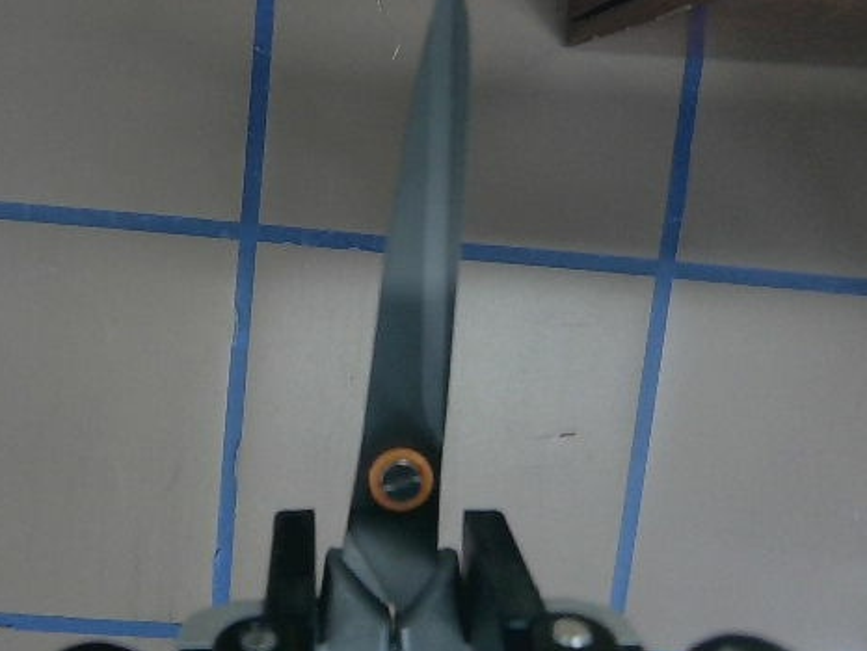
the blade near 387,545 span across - 0.5 inches.
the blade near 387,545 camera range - 5.6 inches.
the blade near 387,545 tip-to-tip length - 3.7 inches.
